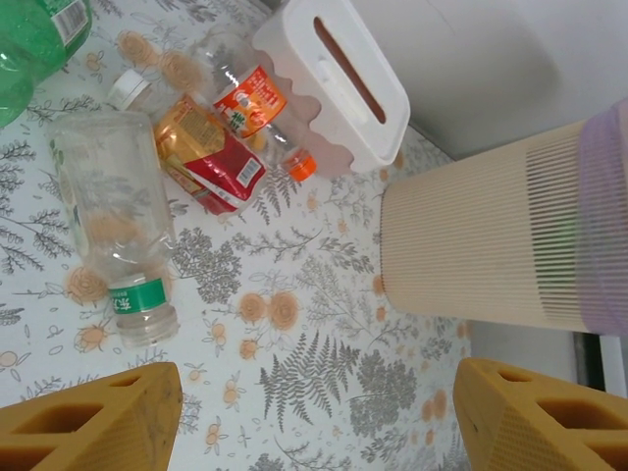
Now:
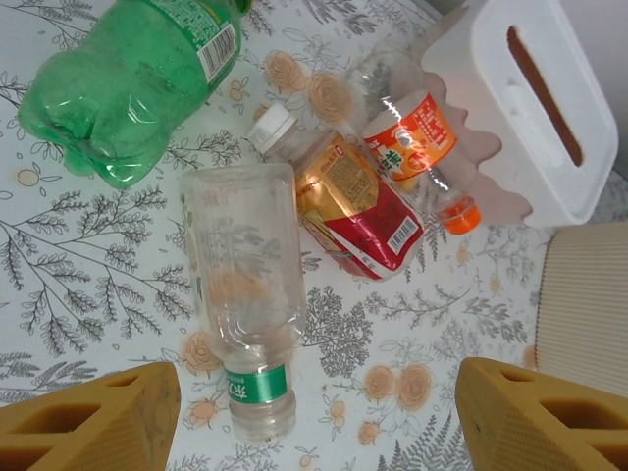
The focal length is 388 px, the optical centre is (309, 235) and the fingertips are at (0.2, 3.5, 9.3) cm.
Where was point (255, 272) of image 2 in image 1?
[126, 201]
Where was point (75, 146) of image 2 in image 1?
out of view
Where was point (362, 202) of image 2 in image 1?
[212, 146]
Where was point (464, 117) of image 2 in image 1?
[290, 85]
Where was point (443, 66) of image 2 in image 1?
[267, 44]
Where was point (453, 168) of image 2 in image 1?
[288, 126]
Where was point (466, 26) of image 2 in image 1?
[279, 13]
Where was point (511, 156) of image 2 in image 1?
[329, 114]
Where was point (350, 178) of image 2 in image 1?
[200, 127]
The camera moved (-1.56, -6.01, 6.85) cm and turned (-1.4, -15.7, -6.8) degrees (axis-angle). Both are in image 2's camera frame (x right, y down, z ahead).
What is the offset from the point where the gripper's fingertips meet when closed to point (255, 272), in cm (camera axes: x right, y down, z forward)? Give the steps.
Same point in image 1: (126, 201)
Lens distortion: small
With the camera's turn undone = (126, 201) rotated by (1.4, 15.7, 6.8) degrees = (248, 181)
Parallax in y = 181 − 272 = -91 px
Pixels from centre = 181 − 235 = -54 px
Depth = (focal length × move down − pixels from centre × move ahead) ÷ parallax = (388 × (-6.01) − (-54) × 6.85) ÷ (-91) = (-2331.88 − (-369.9)) ÷ (-91) = -1961.98 ÷ (-91) = 21.6 cm
Right of the camera = (x − centre x) × depth ÷ focal length = (255 − 309) × 21.6 ÷ 388 = -3.0 cm
Down from the camera = (y − centre y) × depth ÷ focal length = (272 − 235) × 21.6 ÷ 388 = 2.1 cm
Offset = (right, down, depth) − fingertips = (-3.0, 2.1, 21.6) − (0.2, 3.5, 9.3) = (-3.2, -1.4, 12.3) cm
Between the fingers? no
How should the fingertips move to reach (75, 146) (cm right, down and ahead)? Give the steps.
Same point in image 1: out of view, so can't triangulate
Estimated depth ≈ 16.4 cm
Right of the camera ≈ -10.1 cm
Down from the camera ≈ -3.8 cm
Offset = (right, down, depth) − fingertips = (-10.1, -3.8, 16.4) − (0.2, 3.5, 9.3) = (-10.3, -7.3, 7.1) cm
Between the fingers? no
